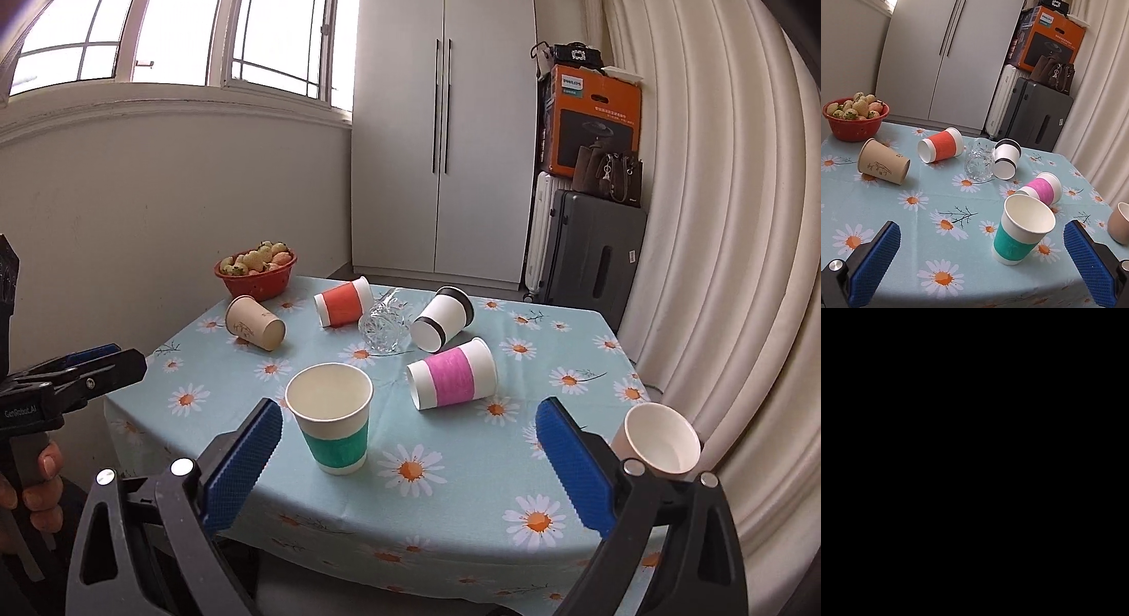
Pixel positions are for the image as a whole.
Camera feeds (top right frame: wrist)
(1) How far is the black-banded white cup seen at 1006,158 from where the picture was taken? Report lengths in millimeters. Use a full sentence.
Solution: The depth of the black-banded white cup seen at 1006,158 is 476mm.
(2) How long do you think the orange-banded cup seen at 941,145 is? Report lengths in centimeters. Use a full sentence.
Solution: End to end, the orange-banded cup seen at 941,145 spans about 11.0cm.
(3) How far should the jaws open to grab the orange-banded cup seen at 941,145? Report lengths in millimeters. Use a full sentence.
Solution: From the image, the width of the orange-banded cup seen at 941,145 is estimated at 64mm.
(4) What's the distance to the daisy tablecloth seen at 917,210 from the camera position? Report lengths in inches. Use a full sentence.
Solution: The distance from the camera to the daisy tablecloth seen at 917,210 is 13.0in.
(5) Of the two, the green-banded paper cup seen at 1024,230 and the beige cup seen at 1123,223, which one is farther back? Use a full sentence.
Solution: In this photo, of the green-banded paper cup seen at 1024,230 and the beige cup seen at 1123,223, the more distant one is the beige cup.
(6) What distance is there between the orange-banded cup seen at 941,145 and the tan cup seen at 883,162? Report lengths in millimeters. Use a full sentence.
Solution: As the crow flies, the orange-banded cup seen at 941,145 to the tan cup seen at 883,162 is 150mm.
